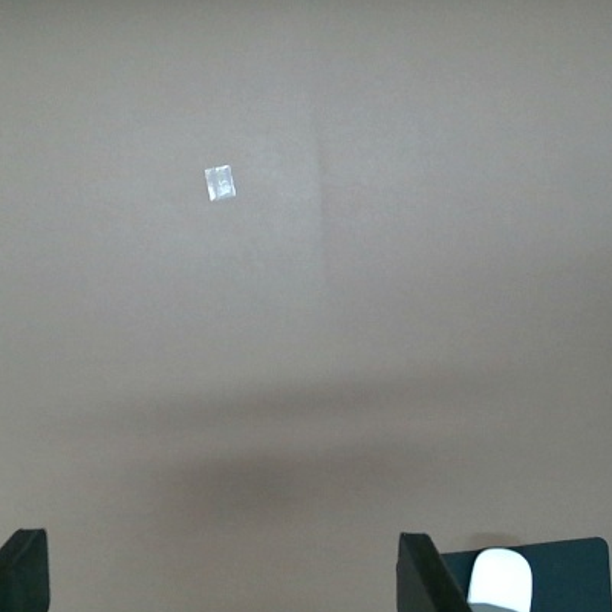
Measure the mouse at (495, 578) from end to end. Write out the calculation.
Real size ≈ 5.7 cm
Edge pixels: (472, 572), (531, 587)
Size in pixels = √((531 − 472)² + (587 − 572)²) = 61 px
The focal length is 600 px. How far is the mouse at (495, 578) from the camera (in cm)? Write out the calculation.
Depth = focal length × real size / size in pixels = 600 × 5.7 / 61 = 56.1 cm
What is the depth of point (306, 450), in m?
0.570
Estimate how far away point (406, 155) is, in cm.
54.3
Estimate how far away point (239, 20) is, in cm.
53.6
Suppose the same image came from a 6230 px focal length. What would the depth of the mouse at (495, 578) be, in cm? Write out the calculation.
Depth = focal length × real size / size in pixels = 6230 × 5.7 / 61 = 582.1 cm
